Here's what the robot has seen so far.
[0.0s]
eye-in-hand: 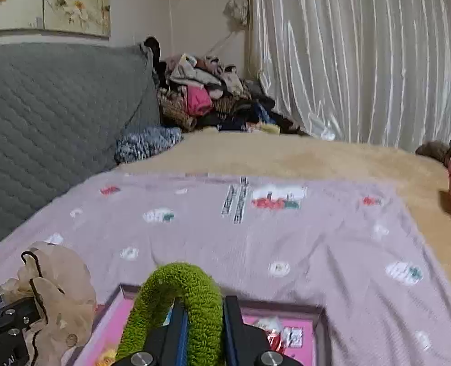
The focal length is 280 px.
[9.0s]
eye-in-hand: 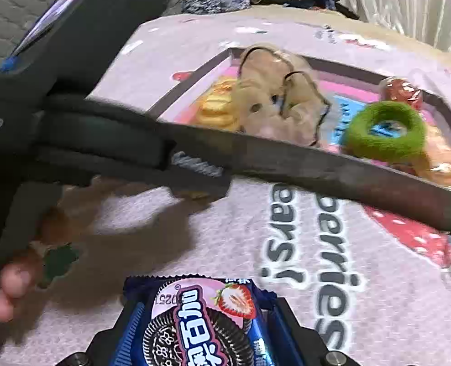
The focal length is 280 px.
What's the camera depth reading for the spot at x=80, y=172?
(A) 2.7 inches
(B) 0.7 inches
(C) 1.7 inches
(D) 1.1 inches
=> A
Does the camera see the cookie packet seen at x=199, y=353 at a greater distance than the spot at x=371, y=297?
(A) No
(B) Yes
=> A
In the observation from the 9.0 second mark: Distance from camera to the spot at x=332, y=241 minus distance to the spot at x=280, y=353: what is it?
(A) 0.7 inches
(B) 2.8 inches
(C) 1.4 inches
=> B
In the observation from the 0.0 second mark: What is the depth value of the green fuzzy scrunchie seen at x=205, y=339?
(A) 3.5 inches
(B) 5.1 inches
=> A
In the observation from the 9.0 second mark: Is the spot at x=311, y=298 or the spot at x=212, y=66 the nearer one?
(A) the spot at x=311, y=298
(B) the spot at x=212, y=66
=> A
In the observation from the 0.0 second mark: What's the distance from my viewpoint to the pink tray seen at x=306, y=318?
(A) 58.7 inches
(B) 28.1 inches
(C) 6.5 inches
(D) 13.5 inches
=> D
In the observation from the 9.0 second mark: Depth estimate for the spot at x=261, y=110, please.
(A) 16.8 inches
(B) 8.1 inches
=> B
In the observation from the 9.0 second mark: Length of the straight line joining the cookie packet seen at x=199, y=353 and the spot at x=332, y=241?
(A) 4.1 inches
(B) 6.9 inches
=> A
